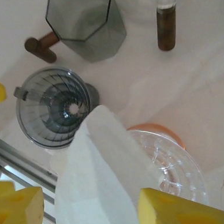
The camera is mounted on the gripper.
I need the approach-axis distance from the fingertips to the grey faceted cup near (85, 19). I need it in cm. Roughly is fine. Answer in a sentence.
In the pointing direction, the distance still to close between the jaws and the grey faceted cup near (85, 19) is 32 cm.

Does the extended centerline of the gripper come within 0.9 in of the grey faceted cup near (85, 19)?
No

